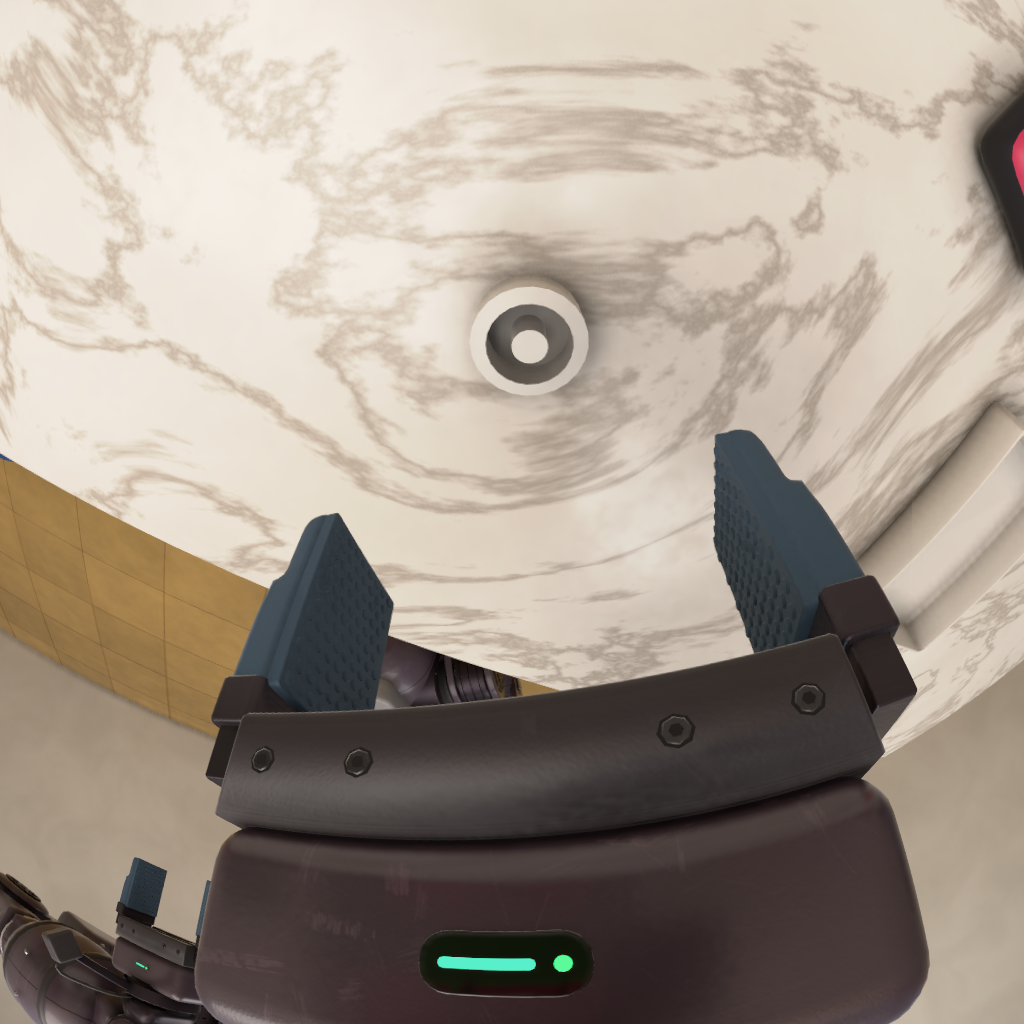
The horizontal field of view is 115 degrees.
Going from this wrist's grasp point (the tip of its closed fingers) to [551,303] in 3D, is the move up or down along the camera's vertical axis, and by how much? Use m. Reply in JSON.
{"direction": "up", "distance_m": 0.105}

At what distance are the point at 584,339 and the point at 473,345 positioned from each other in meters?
0.056

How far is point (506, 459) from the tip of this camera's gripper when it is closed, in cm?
19.4

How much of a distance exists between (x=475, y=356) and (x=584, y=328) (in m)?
0.057

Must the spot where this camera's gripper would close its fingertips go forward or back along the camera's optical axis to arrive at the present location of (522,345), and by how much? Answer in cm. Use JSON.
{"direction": "forward", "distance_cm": 11.0}

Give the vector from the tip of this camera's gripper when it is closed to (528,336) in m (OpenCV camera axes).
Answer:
(0.002, -0.090, 0.107)

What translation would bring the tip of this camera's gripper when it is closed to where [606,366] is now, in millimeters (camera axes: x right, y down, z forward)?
(48, -88, 148)

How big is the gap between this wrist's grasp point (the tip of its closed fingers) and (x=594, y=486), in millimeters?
211

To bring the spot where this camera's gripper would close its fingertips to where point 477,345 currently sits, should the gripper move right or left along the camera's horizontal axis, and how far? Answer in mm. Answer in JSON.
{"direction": "left", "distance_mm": 23}

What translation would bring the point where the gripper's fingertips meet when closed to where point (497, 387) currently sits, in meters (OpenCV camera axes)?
(-0.013, -0.070, 0.131)

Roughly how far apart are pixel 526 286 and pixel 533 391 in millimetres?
57

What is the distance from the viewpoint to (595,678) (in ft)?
1.614

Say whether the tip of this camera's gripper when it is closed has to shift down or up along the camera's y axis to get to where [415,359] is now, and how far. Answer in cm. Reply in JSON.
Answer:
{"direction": "up", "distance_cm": 9.1}

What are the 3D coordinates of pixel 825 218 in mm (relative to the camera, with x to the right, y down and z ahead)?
(174, -163, 212)

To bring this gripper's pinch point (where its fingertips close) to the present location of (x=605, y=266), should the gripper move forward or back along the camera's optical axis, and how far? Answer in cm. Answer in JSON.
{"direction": "forward", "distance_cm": 11.0}

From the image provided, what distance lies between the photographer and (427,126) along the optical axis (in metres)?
0.193

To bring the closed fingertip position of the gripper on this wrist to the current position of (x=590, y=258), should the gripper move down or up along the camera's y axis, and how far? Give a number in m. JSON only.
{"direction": "up", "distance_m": 0.136}

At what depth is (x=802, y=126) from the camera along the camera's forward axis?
0.180 metres

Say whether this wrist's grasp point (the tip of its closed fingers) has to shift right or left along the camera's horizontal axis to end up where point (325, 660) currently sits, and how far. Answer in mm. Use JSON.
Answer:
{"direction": "left", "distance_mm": 48}

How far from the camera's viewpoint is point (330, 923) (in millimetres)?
45
